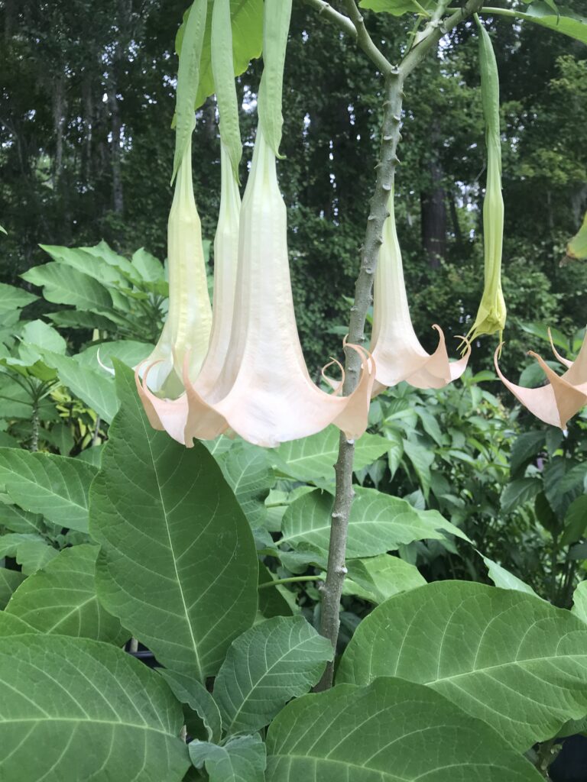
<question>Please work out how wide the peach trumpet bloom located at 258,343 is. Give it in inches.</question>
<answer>My estimate is 5 inches.</answer>
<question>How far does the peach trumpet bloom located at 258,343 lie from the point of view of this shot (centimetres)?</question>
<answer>About 57 centimetres from the camera.</answer>
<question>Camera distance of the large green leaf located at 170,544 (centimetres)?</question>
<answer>63 centimetres.</answer>
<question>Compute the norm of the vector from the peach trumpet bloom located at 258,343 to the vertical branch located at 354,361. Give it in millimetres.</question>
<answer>I get 88 millimetres.</answer>
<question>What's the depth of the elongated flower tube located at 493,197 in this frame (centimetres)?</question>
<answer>Estimated at 71 centimetres.</answer>
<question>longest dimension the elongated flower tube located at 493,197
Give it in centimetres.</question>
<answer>I'd put the elongated flower tube located at 493,197 at 24 centimetres.</answer>
